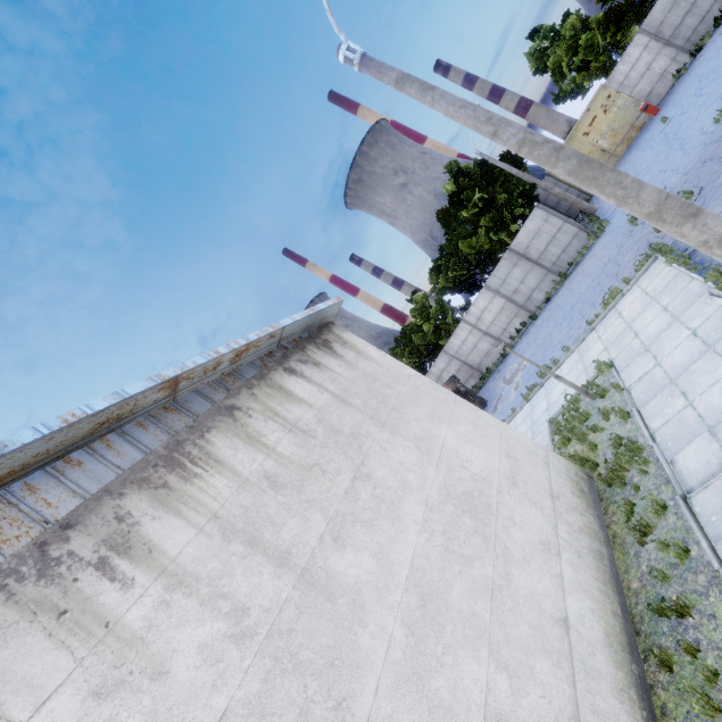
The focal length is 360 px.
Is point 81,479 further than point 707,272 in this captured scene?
No

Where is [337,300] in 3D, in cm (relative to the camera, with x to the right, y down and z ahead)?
(-65, -164, 993)

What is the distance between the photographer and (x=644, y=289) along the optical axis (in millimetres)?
12178

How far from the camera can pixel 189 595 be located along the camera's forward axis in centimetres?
409

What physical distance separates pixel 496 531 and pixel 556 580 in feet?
3.92

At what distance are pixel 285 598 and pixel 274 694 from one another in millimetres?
879

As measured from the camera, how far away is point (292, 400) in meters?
7.14

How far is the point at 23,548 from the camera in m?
3.85

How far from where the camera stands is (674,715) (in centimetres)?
491

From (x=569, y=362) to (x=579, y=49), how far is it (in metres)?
31.5

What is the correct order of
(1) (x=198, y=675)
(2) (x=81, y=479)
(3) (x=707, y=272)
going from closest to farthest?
(1) (x=198, y=675) → (2) (x=81, y=479) → (3) (x=707, y=272)

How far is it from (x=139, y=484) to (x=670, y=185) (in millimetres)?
20592

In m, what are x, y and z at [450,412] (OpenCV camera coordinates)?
(2.22, 1.27, 8.99)

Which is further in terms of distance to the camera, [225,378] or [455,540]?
[225,378]

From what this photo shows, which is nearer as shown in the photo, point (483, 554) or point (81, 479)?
point (81, 479)

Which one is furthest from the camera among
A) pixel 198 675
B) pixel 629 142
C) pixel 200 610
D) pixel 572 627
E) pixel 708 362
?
pixel 629 142

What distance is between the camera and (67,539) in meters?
4.06

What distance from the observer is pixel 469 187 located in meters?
27.3

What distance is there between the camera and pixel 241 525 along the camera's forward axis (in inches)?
193

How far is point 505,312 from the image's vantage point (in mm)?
24508

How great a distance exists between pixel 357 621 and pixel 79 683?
283cm

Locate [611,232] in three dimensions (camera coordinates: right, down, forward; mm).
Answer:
(12804, -6565, 18620)

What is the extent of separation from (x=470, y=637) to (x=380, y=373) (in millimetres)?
5492
